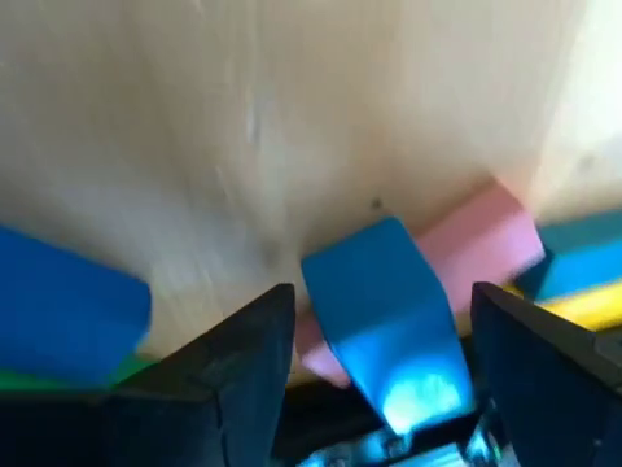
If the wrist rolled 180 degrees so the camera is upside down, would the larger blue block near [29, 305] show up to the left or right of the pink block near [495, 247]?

right

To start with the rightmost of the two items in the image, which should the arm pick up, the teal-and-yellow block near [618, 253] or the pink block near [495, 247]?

the teal-and-yellow block

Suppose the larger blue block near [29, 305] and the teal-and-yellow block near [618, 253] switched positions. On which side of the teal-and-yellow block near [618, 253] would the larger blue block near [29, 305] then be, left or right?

right

